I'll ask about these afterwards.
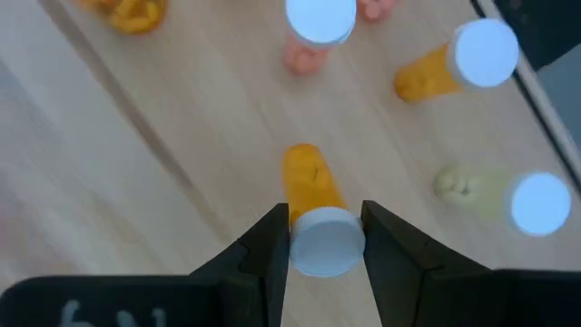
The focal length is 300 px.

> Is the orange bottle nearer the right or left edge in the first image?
left
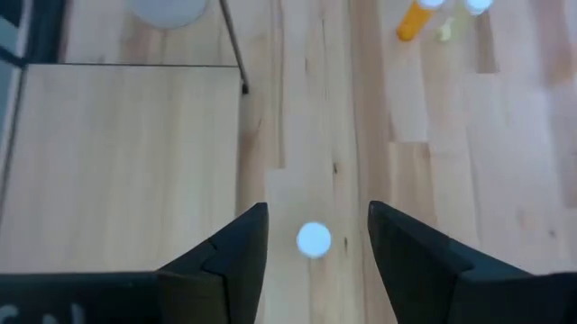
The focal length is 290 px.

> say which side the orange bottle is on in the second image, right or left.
right
